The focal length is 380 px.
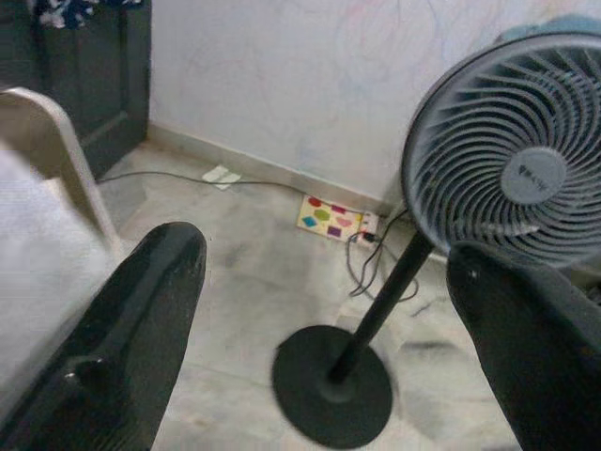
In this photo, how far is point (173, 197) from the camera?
3.895 ft

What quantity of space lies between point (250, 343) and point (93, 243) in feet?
2.56

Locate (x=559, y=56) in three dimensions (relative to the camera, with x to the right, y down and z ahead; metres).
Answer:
(0.237, -0.160, 0.349)

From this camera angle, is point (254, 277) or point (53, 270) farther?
point (254, 277)

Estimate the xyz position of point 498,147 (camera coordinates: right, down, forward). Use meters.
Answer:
(0.206, -0.086, 0.398)

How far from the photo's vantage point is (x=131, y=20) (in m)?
1.03

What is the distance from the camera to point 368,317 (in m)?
0.75

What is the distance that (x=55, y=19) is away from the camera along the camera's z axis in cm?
64.9

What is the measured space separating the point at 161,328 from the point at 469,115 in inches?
15.84

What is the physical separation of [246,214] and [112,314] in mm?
1181

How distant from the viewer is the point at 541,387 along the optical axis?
67 mm

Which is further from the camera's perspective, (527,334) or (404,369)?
(404,369)

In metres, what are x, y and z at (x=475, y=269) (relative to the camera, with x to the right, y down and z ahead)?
(0.041, 0.009, 0.090)

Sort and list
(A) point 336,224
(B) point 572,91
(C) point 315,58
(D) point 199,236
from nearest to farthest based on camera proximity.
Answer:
(D) point 199,236 < (B) point 572,91 < (C) point 315,58 < (A) point 336,224

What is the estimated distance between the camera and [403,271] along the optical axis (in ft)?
2.13

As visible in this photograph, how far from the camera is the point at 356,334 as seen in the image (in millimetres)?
786

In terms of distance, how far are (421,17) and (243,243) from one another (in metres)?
0.81

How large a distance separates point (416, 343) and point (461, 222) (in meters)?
0.69

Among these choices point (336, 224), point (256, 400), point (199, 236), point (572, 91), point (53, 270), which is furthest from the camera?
point (336, 224)

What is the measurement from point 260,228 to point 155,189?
350 millimetres

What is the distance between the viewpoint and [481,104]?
0.39 meters

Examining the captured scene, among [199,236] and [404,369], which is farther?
[404,369]

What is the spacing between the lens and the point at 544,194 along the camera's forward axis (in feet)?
1.33
